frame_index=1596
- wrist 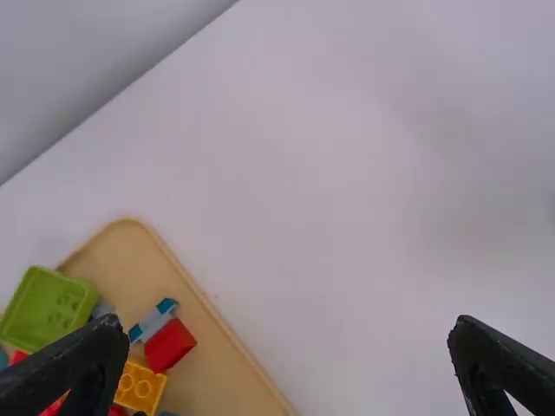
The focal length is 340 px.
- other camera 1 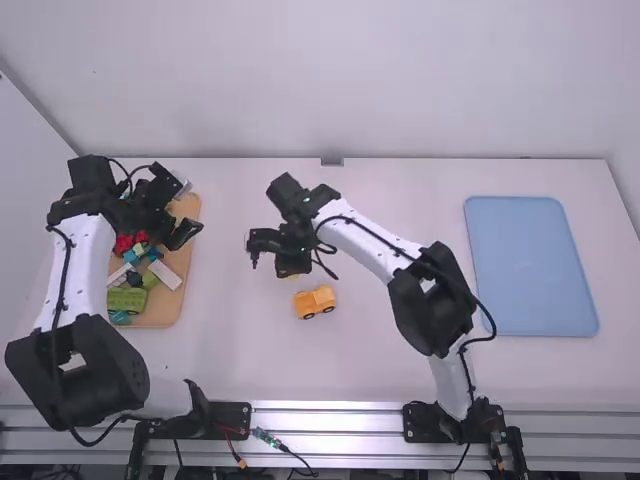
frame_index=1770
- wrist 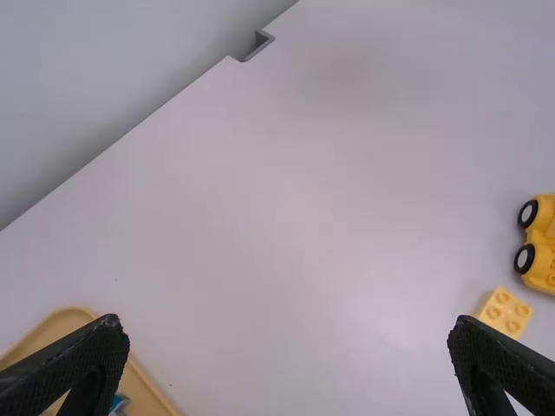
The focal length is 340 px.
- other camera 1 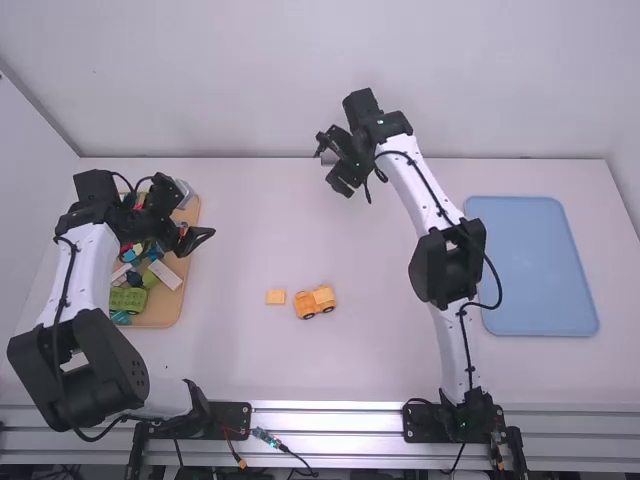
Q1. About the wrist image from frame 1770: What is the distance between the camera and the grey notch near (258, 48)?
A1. Approx. 47.2 centimeters

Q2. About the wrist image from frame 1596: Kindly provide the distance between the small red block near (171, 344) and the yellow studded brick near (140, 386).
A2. Approx. 4.2 centimeters

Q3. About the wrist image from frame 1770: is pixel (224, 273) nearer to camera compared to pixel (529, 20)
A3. Yep

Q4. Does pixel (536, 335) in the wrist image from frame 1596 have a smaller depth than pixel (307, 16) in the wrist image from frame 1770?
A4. Yep

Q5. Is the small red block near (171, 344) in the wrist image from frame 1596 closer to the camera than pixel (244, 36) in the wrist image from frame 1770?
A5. Yep

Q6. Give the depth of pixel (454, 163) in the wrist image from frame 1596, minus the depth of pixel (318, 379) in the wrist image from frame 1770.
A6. 4.6 centimeters

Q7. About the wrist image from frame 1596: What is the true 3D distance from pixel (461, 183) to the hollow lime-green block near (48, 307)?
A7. Approx. 39.9 centimeters

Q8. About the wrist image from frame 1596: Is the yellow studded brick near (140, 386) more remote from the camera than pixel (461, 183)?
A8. Nope

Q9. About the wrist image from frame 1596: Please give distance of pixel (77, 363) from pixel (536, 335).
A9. Approx. 33.7 centimeters

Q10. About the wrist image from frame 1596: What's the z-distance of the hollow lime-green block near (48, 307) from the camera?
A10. Approx. 30.4 centimeters

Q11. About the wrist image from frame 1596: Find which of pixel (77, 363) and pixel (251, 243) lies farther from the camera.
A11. Pixel (251, 243)

